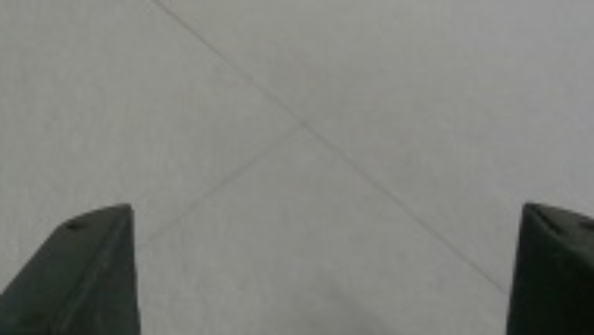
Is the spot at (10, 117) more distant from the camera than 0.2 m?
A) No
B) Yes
A
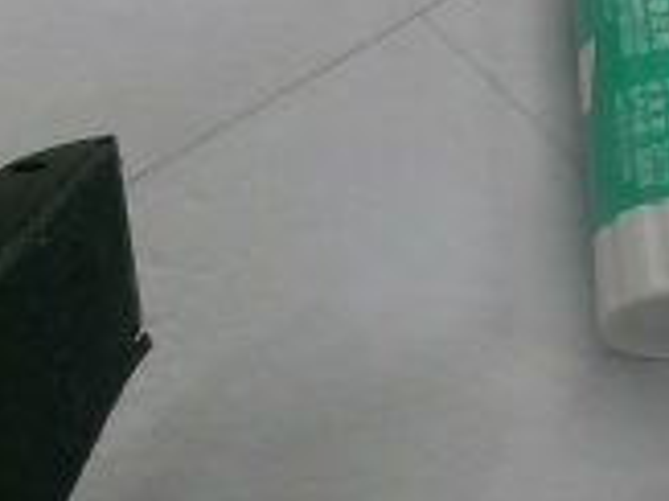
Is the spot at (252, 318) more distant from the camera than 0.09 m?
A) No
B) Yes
B
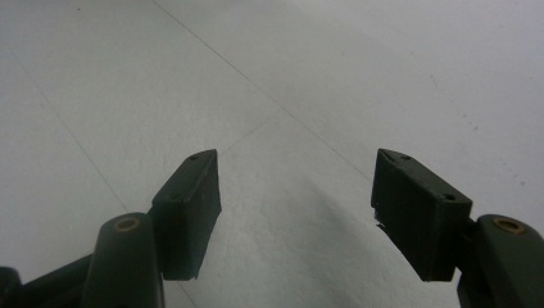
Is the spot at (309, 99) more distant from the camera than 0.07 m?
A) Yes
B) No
A
